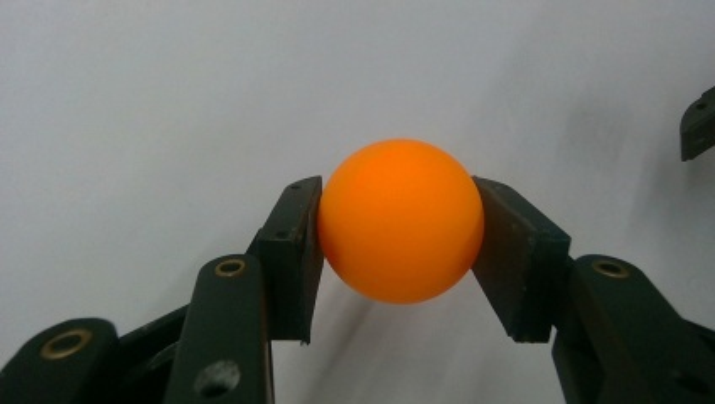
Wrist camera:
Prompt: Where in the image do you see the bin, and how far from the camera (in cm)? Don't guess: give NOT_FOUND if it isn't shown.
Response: NOT_FOUND

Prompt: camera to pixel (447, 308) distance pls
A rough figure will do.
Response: 14 cm

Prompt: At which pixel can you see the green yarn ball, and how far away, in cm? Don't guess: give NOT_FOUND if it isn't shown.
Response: NOT_FOUND

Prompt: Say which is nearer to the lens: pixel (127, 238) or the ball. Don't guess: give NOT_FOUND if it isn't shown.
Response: the ball

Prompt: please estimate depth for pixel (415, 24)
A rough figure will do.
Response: 23 cm

